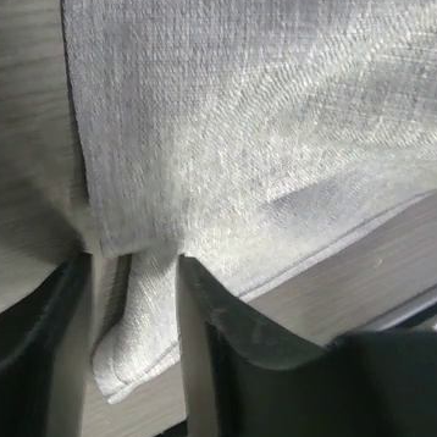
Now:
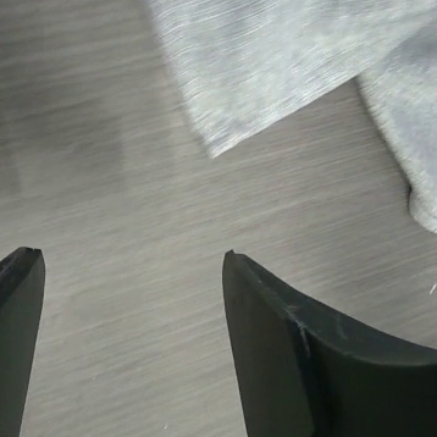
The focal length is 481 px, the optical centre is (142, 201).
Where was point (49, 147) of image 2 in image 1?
out of view
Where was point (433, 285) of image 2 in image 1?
[382, 260]
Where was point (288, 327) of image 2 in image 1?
on the gripper
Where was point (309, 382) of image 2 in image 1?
on the gripper
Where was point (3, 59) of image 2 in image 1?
out of view
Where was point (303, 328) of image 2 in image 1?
on the gripper
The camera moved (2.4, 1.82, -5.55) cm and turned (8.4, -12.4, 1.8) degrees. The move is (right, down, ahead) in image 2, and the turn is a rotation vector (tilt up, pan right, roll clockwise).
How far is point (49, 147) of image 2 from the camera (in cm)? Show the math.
In image 1: out of view, so can't triangulate
Depth by eye ≈ 16.5 cm
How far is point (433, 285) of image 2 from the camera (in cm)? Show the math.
In image 1: (382, 260)
Lens distortion: small
With the camera's turn undone = (382, 260) rotated by (-8.4, 12.4, -1.8) degrees = (545, 338)
Shift in x = 545 − 433 = 112 px
Pixels from centre = 545 − 142 = 403 px
Depth = (focal length × move right − pixels from centre × move ahead) ÷ shift = (481 × 2.4 − 403 × (-5.55)) ÷ 112 = (1154.4 − (-2236.65)) ÷ 112 = 3391.05 ÷ 112 = 30.3 cm
